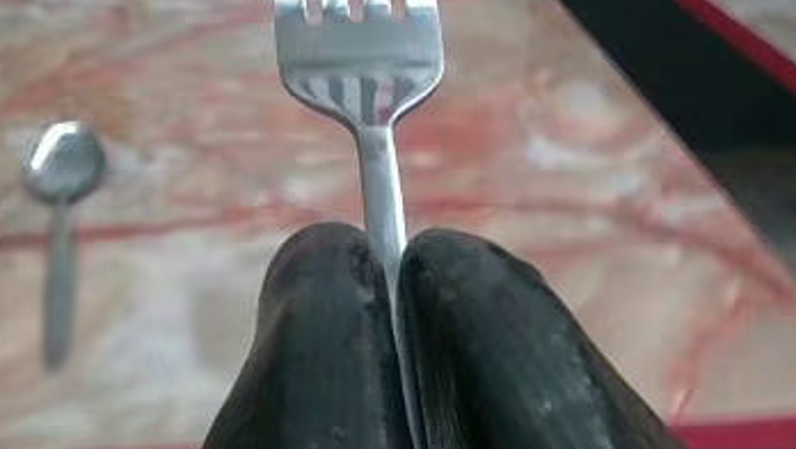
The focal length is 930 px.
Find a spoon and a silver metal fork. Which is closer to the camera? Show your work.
Spoon: pixel (62, 161), depth ≈ 44.6 cm
Silver metal fork: pixel (364, 69), depth ≈ 12.5 cm
Compare the depths: 12.5 < 44.6
Answer: silver metal fork
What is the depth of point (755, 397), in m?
0.272
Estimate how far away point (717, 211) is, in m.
0.384
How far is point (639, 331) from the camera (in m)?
0.301
